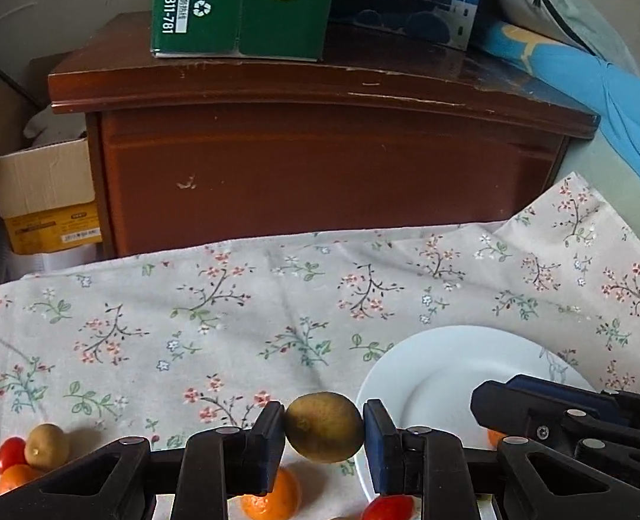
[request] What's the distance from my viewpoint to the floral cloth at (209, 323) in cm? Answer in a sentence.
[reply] It's about 30.8 centimeters away.
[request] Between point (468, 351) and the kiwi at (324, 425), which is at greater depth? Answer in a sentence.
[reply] Point (468, 351) is deeper.
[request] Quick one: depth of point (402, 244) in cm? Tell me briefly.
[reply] 41.9 centimeters from the camera.
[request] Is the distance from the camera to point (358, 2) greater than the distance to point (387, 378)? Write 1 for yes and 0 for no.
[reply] 1
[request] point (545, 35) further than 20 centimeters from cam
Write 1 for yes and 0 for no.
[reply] 1
